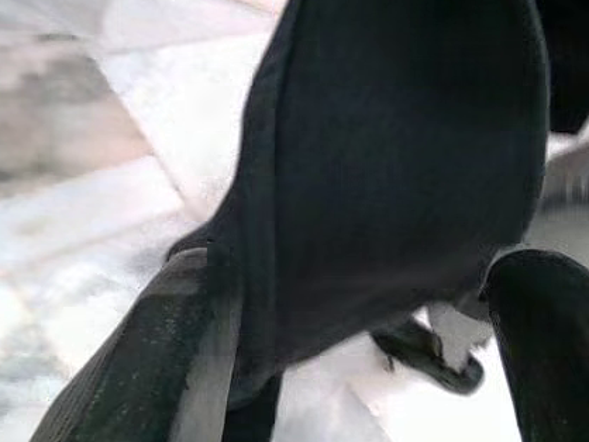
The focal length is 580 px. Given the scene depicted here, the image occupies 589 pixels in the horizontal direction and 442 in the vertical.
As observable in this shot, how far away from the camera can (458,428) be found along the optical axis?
81.4 centimetres

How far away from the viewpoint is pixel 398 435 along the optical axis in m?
0.801

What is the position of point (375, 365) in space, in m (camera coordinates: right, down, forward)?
(0.122, 0.217, 0.843)

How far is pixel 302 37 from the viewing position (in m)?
0.109

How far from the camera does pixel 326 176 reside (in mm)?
111

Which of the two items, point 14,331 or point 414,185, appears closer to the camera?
point 414,185

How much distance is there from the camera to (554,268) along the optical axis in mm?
84

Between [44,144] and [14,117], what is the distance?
0.071 m

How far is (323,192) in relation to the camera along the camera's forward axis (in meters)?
0.112

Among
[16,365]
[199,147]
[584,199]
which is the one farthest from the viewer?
[199,147]

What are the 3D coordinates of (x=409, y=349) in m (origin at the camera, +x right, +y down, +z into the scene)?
(0.169, 0.190, 0.826)

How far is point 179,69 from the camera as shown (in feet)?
3.451

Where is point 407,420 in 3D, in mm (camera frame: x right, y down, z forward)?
(166, 291, 812)

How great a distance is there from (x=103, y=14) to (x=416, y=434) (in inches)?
35.78

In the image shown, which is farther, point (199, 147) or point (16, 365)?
point (199, 147)

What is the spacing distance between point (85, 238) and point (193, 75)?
14.11 inches

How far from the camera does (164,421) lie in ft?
0.184

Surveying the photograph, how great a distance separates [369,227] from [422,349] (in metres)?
0.753

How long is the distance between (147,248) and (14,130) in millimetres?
302

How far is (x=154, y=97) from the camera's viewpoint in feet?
3.342

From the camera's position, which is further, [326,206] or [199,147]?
[199,147]

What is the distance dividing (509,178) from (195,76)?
0.992 m

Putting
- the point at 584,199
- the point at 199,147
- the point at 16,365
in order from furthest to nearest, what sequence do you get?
the point at 199,147 > the point at 16,365 > the point at 584,199
